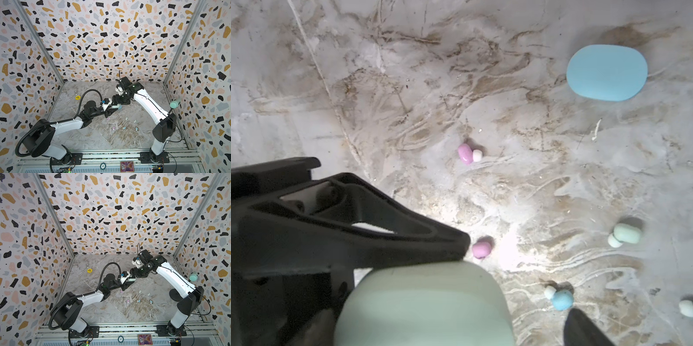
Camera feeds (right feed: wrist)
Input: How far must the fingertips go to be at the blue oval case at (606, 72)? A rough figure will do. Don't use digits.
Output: Two hundred twenty-four millimetres
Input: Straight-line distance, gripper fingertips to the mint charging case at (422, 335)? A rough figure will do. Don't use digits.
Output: Eight millimetres
